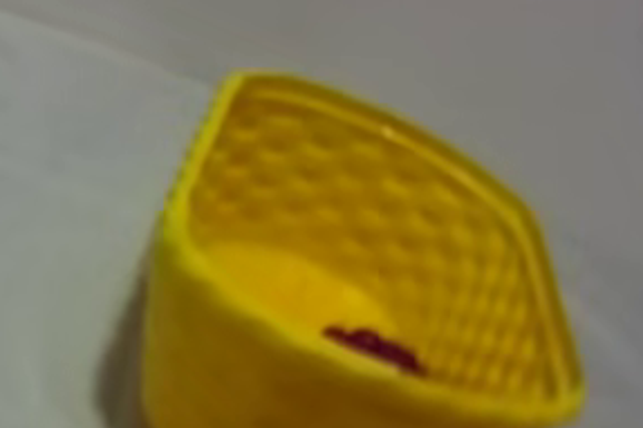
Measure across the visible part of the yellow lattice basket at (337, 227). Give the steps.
Physical size ≈ 16.0 cm
Edge pixels: (158, 240), (556, 424)
Apparent size = √((556 - 158)² + (424 - 240)²) = 438 px
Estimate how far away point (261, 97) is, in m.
0.43
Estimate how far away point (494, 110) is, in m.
0.64
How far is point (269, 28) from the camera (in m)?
0.62
